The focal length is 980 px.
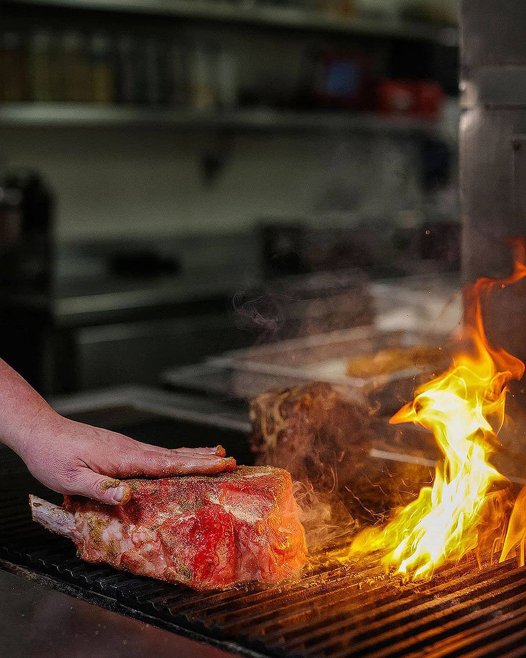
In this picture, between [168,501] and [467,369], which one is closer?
[168,501]

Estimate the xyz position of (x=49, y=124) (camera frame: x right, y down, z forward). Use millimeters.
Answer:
(-1140, -1091, 5211)

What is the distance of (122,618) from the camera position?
4.62 ft

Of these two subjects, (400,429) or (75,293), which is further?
(75,293)

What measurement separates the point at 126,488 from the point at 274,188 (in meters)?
4.99

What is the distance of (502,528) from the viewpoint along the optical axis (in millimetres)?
1771

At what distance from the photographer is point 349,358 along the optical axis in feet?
9.96

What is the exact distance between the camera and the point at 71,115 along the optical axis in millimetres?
4715

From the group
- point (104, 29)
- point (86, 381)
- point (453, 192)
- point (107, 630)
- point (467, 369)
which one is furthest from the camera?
point (453, 192)

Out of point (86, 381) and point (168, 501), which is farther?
point (86, 381)

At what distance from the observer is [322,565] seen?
5.25 feet

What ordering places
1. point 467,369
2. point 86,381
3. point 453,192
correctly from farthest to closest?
point 453,192, point 86,381, point 467,369

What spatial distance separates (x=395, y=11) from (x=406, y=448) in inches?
195

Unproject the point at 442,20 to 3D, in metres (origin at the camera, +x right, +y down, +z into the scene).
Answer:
(1.19, -2.04, 6.46)

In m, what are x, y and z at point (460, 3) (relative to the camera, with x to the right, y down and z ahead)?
(0.44, -0.72, 2.16)

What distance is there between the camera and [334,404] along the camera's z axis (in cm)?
209

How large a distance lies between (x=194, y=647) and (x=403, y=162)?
5.84 m

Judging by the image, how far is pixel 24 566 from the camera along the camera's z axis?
1.64 m

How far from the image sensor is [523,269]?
2.07m

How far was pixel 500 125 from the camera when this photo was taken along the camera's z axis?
6.77 ft

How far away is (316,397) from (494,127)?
0.69 meters

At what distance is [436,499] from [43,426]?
72 cm

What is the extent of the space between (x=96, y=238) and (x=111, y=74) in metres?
0.96
